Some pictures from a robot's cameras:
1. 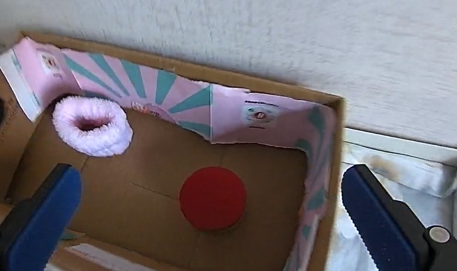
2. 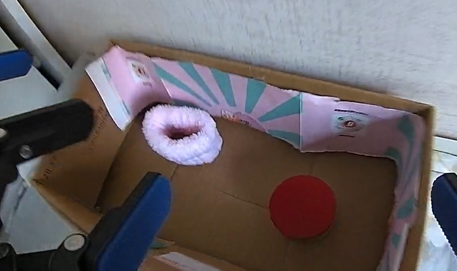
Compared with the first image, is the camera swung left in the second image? yes
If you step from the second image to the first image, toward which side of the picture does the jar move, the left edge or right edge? left edge
